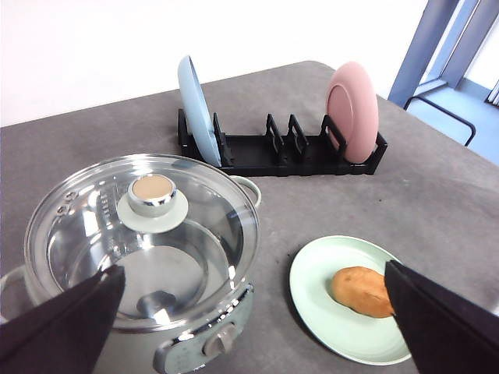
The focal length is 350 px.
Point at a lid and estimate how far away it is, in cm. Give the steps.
Pixel: (165, 217)
Opposite edges: (25, 242), (256, 242)
Span in the image = 256 - 25 = 231 px
Real span ~ 23.4 cm
Distance = focal length * real span / span in the image = 350 * 23.4 / 231 = 35.5 cm
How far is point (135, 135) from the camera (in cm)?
72.8
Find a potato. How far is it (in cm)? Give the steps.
Pixel: (357, 287)
Opposite edges: (355, 310), (375, 271)
Span in the image = sqrt((375 - 355)**2 + (310 - 271)**2) = 44 px
Real span ~ 6.1 cm
Distance = focal length * real span / span in the image = 350 * 6.1 / 44 = 48.5 cm
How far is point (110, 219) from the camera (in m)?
0.439
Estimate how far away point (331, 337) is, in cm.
47.1
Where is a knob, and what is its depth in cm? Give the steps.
Pixel: (219, 343)
Opposite edges: (206, 356), (236, 329)
Span in the image = sqrt((236 - 206)**2 + (356 - 329)**2) = 40 px
Real span ~ 3.8 cm
Distance = focal length * real span / span in the image = 350 * 3.8 / 40 = 33.2 cm
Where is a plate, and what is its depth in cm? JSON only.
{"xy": [369, 340], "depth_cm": 47.8}
